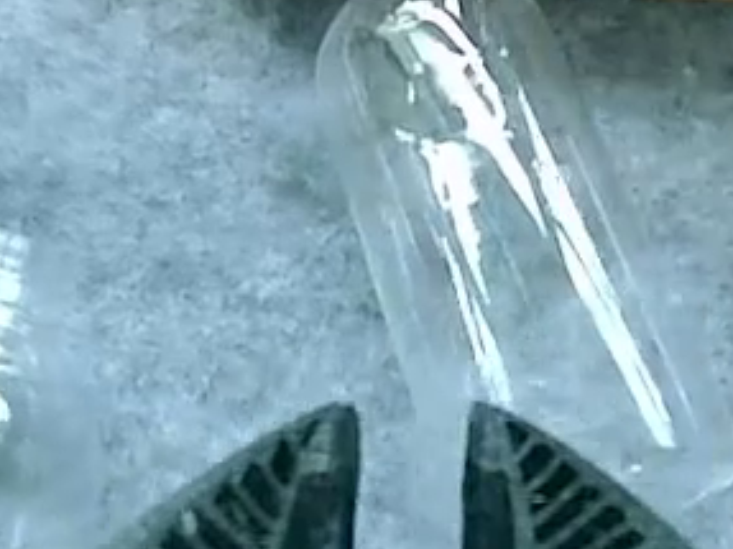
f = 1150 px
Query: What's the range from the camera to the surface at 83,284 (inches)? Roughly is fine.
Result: ~8 inches.
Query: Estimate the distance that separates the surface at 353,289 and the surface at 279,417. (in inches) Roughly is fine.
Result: ~1 inch.
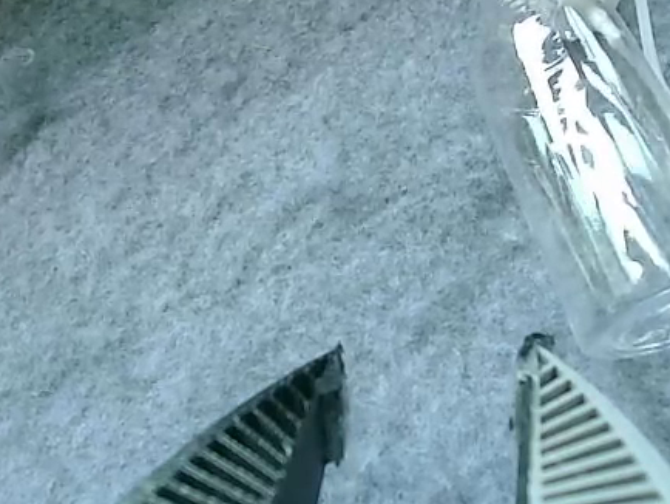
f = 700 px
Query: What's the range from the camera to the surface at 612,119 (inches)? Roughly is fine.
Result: ~6 inches.
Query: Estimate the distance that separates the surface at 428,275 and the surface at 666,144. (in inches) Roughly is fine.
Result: ~3 inches.
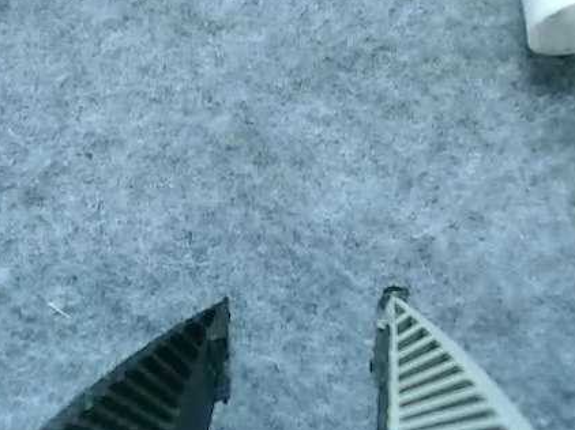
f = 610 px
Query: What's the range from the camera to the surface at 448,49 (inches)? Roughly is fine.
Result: ~6 inches.
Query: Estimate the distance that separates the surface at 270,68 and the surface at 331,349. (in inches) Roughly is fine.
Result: ~3 inches.
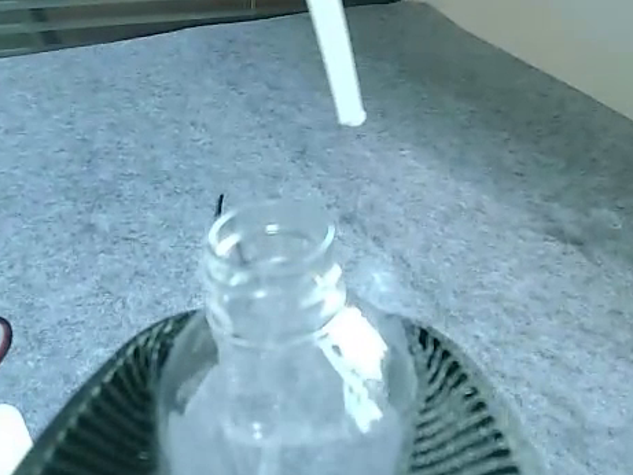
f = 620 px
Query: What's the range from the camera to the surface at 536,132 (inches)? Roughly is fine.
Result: ~20 inches.
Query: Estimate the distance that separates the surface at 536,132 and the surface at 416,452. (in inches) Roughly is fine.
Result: ~18 inches.
